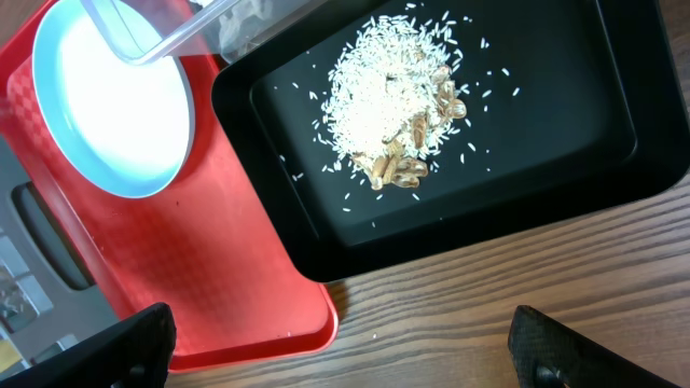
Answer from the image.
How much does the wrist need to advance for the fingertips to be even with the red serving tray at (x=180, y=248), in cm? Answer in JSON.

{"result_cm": 25.3}

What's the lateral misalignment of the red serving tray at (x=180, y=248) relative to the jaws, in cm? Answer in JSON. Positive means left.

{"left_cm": 18.0}

